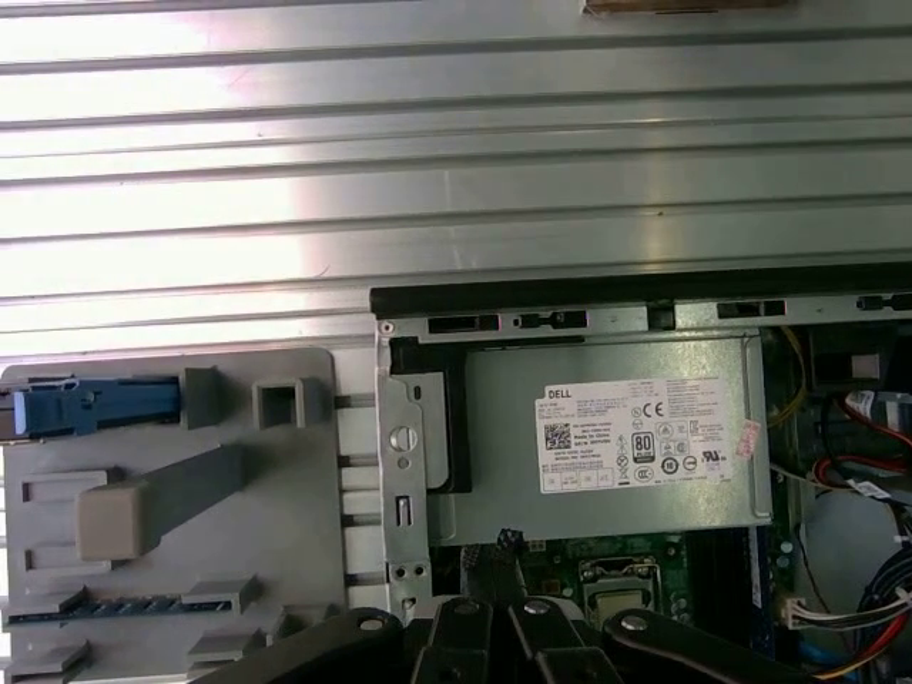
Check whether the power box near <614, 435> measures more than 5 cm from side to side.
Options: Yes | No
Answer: Yes
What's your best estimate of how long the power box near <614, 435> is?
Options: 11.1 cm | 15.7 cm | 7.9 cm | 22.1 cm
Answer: 11.1 cm
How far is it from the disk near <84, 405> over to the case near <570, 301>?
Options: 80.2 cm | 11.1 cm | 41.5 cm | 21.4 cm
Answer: 21.4 cm
